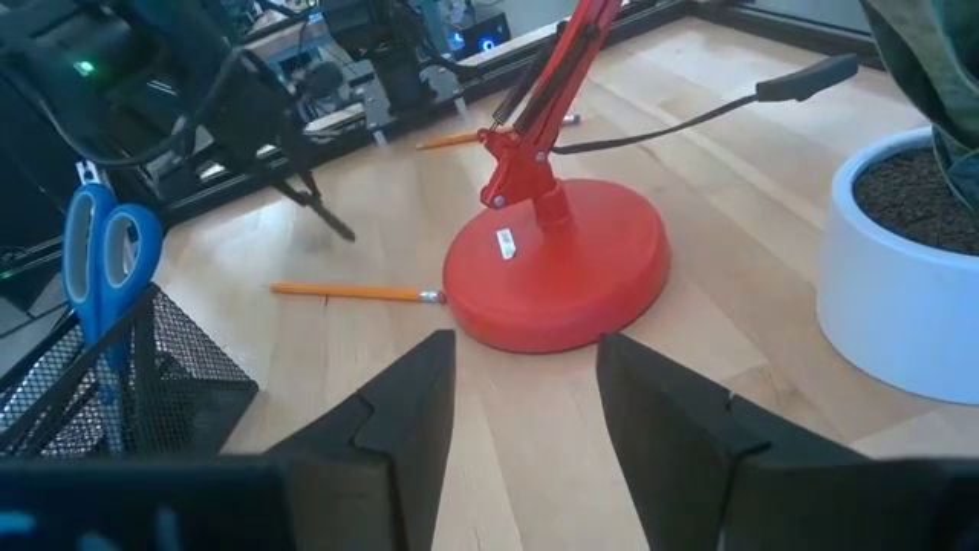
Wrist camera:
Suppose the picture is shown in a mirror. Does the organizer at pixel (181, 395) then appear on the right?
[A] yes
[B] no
[A] yes
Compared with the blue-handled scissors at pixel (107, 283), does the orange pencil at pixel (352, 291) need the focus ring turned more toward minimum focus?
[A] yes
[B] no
[B] no
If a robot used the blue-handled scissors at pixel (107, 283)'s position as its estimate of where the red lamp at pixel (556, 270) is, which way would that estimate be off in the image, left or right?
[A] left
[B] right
[A] left
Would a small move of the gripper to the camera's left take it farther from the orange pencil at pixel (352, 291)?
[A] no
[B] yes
[A] no
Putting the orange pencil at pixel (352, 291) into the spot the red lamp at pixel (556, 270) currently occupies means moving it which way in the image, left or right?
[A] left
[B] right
[B] right
